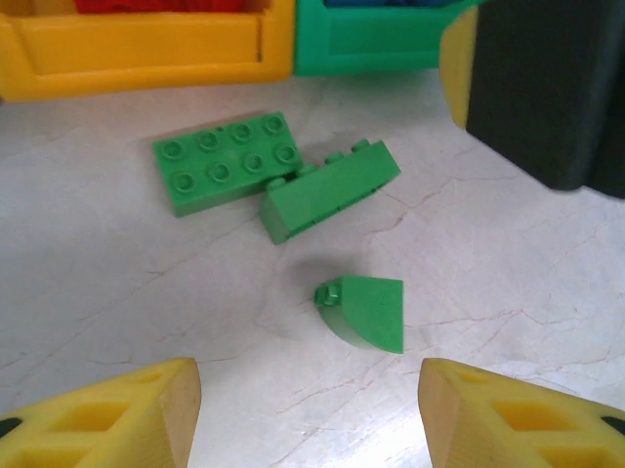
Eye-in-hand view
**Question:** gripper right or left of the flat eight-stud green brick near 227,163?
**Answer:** Right

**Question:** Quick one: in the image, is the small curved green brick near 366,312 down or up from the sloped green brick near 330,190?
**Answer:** Down

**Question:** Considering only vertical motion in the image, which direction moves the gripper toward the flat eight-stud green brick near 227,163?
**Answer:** Up

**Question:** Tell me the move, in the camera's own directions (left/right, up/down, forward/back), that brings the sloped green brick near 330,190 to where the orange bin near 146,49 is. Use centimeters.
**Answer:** Left by 7.6 cm, up by 5.6 cm and back by 1.5 cm

